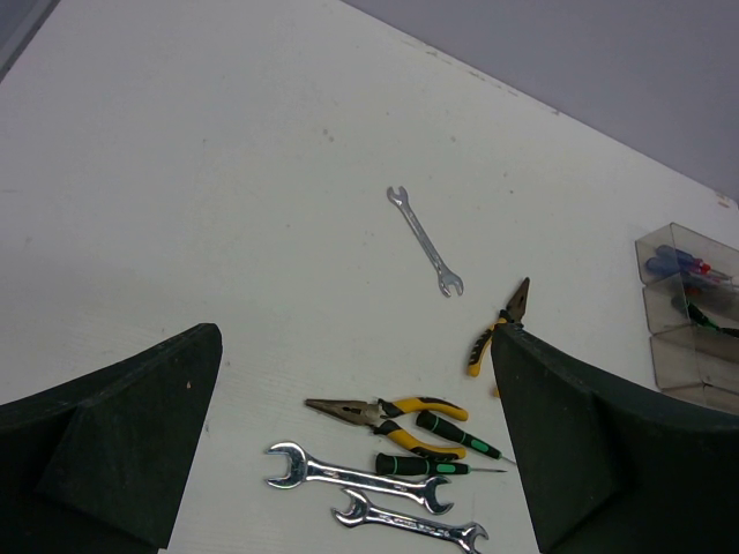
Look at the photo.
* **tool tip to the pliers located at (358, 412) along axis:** 8.8 cm.
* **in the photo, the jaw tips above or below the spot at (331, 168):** Below.
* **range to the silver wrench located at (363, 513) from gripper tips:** 30.3 cm.
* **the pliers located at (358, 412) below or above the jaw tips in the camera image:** Below.
